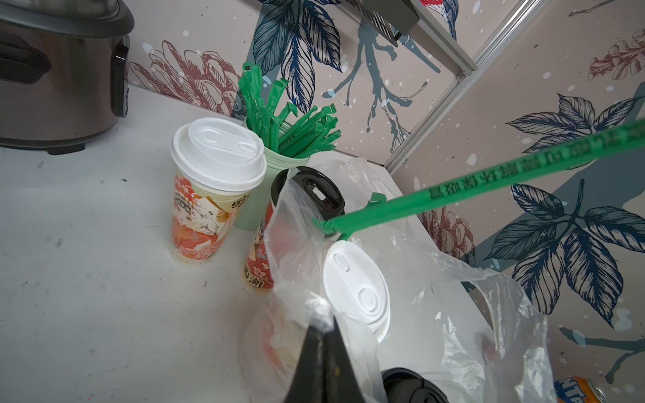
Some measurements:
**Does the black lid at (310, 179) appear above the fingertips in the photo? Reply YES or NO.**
YES

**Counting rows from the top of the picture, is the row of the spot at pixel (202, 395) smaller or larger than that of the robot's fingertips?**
larger

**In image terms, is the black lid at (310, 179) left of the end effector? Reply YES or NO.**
YES

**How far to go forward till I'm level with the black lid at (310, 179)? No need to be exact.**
0.17 m

